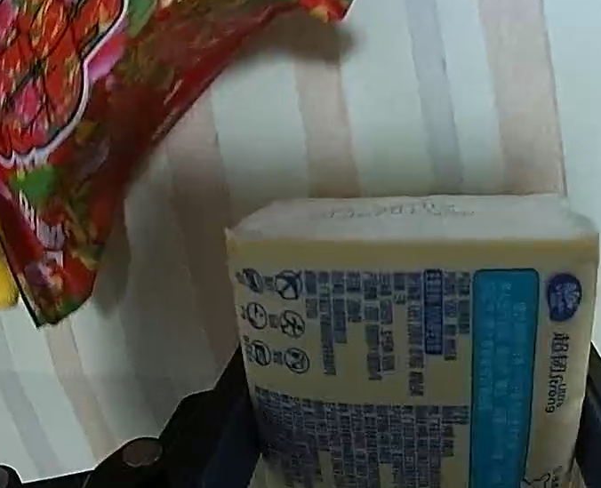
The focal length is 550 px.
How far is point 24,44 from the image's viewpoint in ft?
0.357

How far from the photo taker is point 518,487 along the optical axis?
83 millimetres

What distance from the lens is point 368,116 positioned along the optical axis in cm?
13.5

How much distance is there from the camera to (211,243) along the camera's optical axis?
154 millimetres

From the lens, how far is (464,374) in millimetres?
80

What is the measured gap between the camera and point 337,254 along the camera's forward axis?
0.081 metres

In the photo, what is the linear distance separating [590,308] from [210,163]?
0.351ft

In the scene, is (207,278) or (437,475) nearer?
(437,475)

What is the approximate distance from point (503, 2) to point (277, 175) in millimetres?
74

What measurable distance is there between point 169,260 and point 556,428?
116mm

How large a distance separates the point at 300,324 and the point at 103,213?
7.4 cm

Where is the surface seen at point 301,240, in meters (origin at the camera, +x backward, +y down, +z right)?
(-0.083, -0.001, 0.000)

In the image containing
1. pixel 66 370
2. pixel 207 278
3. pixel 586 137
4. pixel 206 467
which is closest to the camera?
pixel 206 467

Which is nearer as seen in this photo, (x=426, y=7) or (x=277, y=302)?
(x=277, y=302)

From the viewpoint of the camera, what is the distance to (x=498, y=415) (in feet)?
0.264

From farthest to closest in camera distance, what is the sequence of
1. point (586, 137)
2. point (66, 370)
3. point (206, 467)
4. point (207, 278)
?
point (66, 370), point (207, 278), point (586, 137), point (206, 467)

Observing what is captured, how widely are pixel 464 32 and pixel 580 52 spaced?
0.099 ft

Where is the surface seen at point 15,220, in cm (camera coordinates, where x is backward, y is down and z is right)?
(-12.5, -0.5, -7.3)

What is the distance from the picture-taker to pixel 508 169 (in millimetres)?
129

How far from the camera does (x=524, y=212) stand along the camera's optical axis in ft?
0.271

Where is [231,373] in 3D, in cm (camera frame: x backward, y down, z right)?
(-10.2, 2.4, -1.4)
